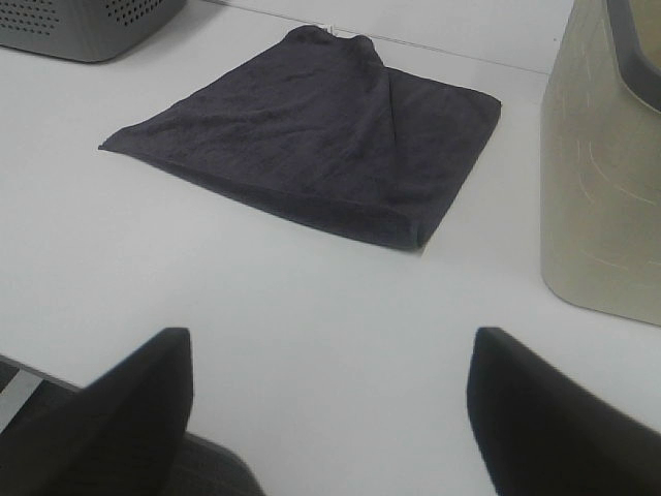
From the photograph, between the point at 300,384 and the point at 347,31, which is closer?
the point at 300,384

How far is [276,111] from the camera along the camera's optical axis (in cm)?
57.4

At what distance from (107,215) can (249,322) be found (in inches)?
6.82

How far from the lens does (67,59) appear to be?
2.032 feet

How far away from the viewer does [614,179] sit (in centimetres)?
33.0

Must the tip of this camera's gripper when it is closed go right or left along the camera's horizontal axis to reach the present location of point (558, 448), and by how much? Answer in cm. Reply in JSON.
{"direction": "right", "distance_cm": 3.5}

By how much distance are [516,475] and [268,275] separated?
0.343m

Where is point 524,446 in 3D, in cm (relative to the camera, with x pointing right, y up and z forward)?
(3.5, -3.9, 9.3)

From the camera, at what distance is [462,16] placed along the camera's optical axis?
0.736 metres

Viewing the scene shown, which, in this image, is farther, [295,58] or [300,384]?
[295,58]

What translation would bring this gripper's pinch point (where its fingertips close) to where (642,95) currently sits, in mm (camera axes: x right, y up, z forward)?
(171, 105, 166)

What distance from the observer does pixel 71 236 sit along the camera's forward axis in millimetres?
448

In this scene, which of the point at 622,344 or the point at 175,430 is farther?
the point at 622,344

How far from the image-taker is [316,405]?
1.177 feet

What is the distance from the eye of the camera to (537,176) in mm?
523

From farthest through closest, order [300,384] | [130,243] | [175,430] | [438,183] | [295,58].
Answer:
1. [295,58]
2. [438,183]
3. [130,243]
4. [300,384]
5. [175,430]

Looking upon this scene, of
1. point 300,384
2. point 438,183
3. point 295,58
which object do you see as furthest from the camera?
point 295,58

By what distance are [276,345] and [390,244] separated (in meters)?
0.137

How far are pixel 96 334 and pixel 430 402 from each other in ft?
0.816

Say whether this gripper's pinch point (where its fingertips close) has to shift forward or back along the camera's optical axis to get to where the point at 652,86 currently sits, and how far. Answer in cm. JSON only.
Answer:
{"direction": "forward", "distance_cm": 15.9}

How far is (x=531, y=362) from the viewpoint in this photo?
100mm

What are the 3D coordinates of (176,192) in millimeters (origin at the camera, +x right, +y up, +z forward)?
(-145, 35, 487)

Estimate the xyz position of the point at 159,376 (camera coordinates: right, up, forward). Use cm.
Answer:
(-3.2, -2.8, 9.8)

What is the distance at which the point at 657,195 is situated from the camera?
1.033 feet

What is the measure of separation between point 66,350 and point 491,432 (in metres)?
0.355

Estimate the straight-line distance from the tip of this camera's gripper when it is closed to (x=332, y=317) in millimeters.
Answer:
287

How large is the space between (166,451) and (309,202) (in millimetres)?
389
